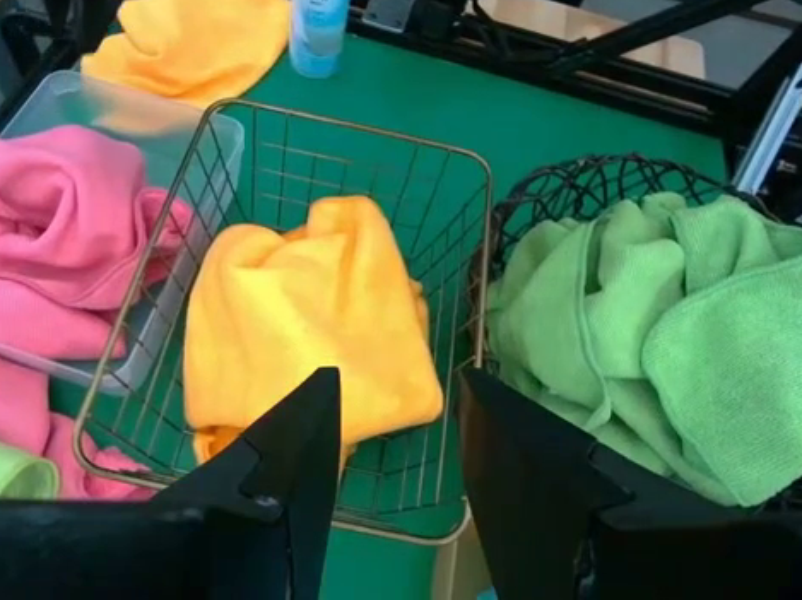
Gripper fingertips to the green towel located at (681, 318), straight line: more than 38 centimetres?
no

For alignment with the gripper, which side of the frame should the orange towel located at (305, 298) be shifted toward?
right

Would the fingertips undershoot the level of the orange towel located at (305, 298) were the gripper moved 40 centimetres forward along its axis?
no

